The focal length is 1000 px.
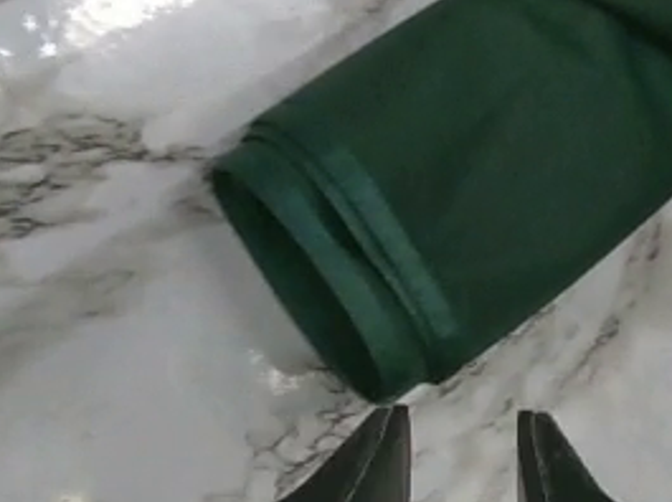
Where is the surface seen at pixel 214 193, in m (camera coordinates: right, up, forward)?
(-0.029, 0.014, 0.253)

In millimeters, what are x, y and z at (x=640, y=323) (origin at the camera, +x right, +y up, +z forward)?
(100, -24, 316)

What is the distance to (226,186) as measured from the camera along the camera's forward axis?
245mm

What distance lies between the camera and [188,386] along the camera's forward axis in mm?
254

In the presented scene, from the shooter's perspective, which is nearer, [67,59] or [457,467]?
[67,59]

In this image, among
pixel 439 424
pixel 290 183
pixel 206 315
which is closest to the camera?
pixel 290 183

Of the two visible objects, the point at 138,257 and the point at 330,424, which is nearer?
the point at 138,257

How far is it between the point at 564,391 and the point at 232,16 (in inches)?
5.80

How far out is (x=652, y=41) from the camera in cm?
29.1

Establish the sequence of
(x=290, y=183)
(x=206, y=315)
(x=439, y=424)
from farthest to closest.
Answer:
(x=439, y=424) → (x=206, y=315) → (x=290, y=183)

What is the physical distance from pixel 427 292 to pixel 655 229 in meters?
0.115

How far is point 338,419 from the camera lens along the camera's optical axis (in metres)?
0.271

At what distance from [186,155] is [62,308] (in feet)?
0.153

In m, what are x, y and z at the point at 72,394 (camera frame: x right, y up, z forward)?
(-0.060, -0.034, 0.243)

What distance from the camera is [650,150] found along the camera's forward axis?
0.290 meters

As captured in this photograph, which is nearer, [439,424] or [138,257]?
[138,257]

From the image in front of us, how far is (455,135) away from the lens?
259 mm

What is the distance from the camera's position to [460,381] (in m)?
0.287

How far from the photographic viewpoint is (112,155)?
0.246 m

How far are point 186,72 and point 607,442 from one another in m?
0.172

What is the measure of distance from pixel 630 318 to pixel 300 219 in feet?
0.439

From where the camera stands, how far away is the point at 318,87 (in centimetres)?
24.6

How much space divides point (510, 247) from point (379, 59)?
2.31 inches
